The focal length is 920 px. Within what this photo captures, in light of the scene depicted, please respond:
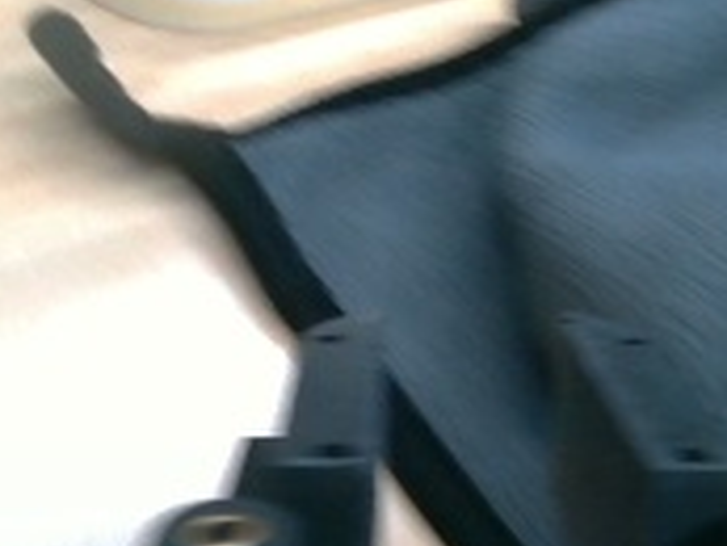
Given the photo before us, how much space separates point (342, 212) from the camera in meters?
0.20

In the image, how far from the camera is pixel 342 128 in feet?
0.72

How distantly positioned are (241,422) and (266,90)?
93 mm

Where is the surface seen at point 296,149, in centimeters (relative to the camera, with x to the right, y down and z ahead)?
(-1.5, -2.8, 21.2)

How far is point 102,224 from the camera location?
185mm

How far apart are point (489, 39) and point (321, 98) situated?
0.184 feet

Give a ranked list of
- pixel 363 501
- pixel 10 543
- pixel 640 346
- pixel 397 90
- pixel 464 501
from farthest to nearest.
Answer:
pixel 397 90 → pixel 464 501 → pixel 10 543 → pixel 640 346 → pixel 363 501

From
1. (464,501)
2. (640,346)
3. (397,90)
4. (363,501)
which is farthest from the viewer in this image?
(397,90)

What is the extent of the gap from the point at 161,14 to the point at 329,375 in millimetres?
158

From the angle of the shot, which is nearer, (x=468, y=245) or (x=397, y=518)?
(x=397, y=518)

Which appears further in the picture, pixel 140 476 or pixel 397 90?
pixel 397 90

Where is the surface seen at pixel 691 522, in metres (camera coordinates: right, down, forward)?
(0.027, 0.021, 0.074)

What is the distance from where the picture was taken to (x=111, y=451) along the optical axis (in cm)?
15.4

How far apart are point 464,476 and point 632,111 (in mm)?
105

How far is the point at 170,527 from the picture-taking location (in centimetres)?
6.8

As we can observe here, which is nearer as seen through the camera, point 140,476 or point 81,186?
point 140,476

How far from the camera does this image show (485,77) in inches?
9.58

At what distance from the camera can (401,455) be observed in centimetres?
16.9

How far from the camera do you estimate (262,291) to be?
0.18 m

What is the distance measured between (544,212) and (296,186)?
0.06m

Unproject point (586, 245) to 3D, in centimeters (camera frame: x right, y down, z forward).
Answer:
(4.7, -0.6, 19.1)

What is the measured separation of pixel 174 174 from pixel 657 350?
0.13 meters

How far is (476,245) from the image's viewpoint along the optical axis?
0.21 m
